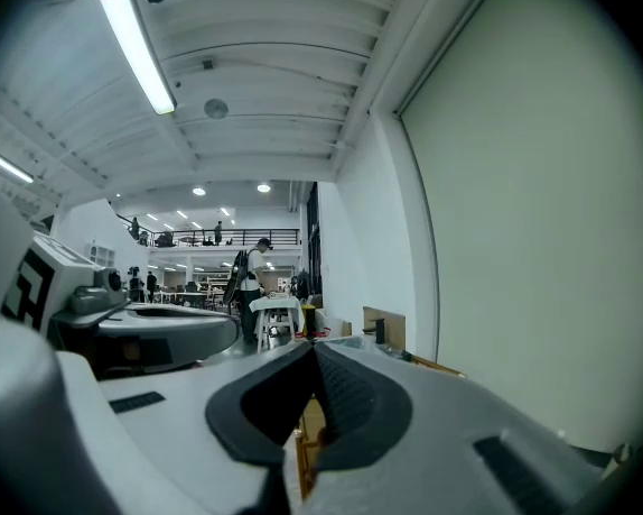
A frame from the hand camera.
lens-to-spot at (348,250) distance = 2.0 m
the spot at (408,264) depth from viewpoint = 1.0 m
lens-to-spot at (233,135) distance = 1.6 m
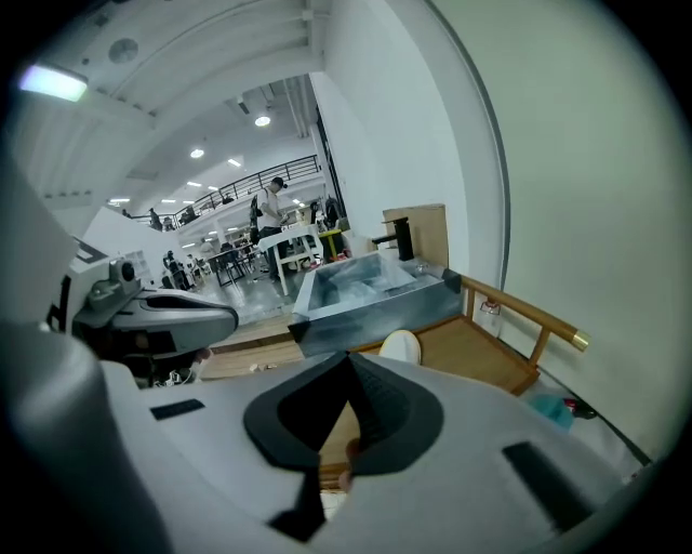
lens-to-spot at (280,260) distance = 1.8 m
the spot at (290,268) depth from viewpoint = 3.1 m
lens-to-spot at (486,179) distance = 0.3 m
